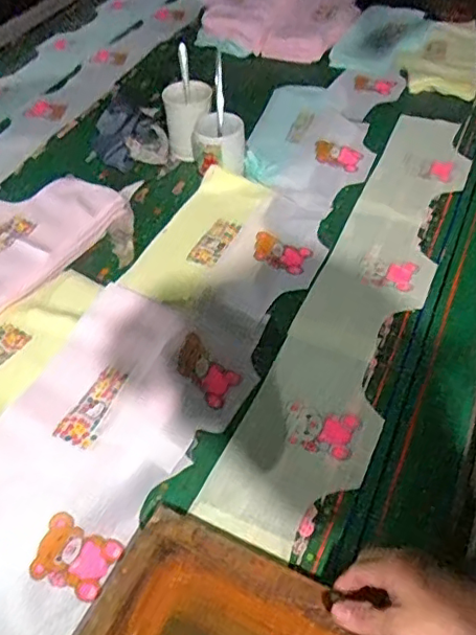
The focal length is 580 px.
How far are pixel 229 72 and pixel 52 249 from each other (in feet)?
2.244

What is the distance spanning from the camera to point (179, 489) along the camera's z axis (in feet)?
2.052

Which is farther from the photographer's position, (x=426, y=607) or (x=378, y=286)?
(x=378, y=286)

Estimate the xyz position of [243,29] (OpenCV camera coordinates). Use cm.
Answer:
(1.1, -60.2, 121.7)

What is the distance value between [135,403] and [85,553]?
153 millimetres

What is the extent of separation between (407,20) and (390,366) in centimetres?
92.1

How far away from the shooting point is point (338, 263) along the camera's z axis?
0.851 metres

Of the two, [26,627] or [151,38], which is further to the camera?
[151,38]

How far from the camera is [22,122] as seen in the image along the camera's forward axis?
111.8 centimetres

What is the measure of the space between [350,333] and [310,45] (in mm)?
721

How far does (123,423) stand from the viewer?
2.016ft

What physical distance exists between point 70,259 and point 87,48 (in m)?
0.706

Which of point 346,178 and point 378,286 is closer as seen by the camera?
point 378,286

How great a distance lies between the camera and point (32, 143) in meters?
1.072

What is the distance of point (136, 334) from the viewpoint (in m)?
0.696

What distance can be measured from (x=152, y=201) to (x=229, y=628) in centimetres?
65.5

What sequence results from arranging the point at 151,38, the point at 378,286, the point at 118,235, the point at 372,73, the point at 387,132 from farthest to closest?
the point at 151,38 → the point at 372,73 → the point at 387,132 → the point at 118,235 → the point at 378,286

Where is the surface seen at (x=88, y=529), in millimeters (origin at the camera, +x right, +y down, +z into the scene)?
(-148, 211, 587)

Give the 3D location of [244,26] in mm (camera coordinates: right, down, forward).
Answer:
(13, -609, 1218)

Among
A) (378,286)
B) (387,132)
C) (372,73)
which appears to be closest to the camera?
(378,286)

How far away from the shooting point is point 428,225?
2.870 feet

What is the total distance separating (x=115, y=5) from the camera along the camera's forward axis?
4.758 feet

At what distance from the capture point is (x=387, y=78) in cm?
116.4
